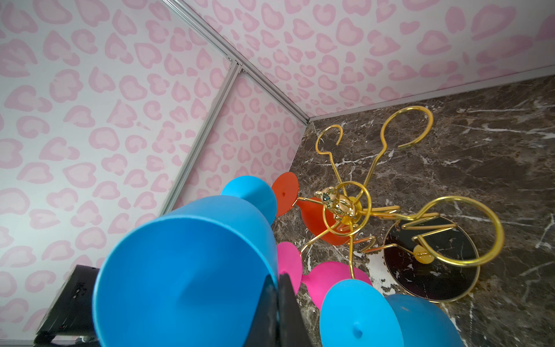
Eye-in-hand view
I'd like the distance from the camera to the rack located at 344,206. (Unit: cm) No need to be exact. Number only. 23
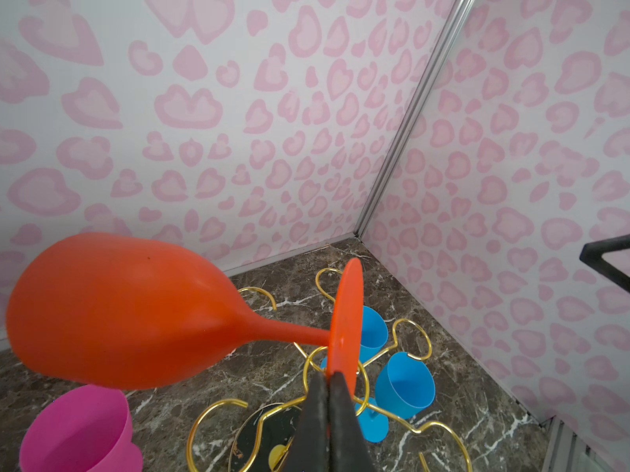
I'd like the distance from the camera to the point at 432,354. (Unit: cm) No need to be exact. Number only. 68
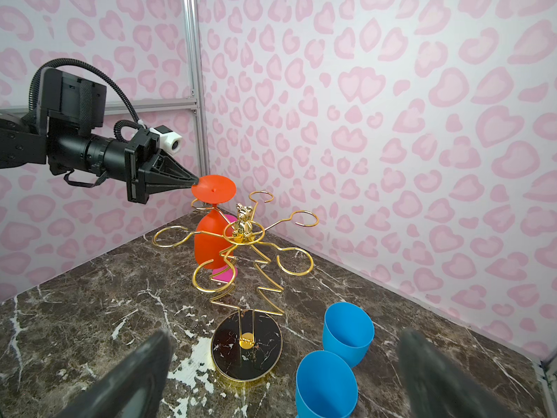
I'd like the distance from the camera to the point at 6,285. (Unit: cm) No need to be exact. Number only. 64
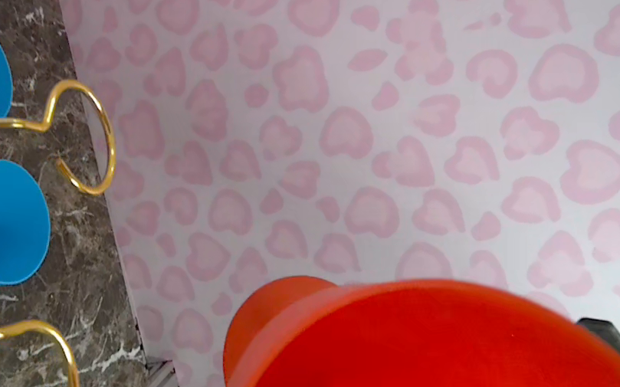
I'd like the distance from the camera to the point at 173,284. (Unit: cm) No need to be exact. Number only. 82
